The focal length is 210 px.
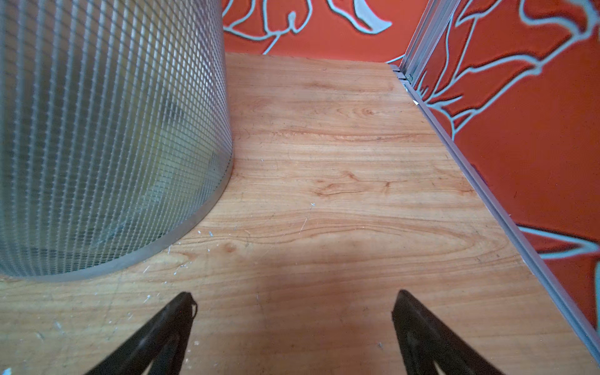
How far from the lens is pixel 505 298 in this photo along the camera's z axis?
6.81 inches

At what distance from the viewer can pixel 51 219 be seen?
10.2 centimetres

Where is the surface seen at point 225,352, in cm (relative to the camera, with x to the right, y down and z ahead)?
(-4.3, 10.0, 13.3)

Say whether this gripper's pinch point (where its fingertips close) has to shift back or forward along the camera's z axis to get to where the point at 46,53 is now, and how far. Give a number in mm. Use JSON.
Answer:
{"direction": "back", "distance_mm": 28}

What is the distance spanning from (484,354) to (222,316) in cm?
18.5

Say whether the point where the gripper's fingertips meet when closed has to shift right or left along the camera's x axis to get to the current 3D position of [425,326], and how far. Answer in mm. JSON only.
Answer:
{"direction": "right", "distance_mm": 48}

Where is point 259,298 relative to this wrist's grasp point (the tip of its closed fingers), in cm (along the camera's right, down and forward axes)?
(-2.6, 2.7, 5.7)

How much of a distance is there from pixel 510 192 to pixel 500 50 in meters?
0.171

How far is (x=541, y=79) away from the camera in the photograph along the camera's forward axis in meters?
0.228

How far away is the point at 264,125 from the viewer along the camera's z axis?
0.878 ft

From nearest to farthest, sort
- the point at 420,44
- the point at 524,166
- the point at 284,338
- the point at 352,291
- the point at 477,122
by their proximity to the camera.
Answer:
the point at 284,338 → the point at 352,291 → the point at 524,166 → the point at 477,122 → the point at 420,44

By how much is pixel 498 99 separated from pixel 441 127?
0.098 metres

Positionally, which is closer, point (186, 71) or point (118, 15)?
point (118, 15)

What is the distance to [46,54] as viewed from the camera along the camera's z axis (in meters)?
0.068

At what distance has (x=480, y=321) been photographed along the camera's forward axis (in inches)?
6.29

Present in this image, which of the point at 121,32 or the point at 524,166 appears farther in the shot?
the point at 524,166

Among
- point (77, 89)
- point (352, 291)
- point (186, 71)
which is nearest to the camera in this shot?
point (77, 89)

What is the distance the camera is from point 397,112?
320 millimetres

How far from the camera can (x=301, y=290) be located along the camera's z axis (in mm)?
158

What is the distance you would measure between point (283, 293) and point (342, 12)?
1.422ft

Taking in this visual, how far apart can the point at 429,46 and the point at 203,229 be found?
1.587 feet

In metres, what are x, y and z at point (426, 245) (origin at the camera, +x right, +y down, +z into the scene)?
(0.122, 0.054, 0.193)

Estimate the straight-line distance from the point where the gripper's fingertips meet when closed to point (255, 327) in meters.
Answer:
0.067

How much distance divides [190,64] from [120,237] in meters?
0.112

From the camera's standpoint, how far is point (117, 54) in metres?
0.082

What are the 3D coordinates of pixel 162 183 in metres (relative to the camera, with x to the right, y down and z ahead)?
(-0.085, 0.001, 0.136)

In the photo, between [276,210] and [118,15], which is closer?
[118,15]
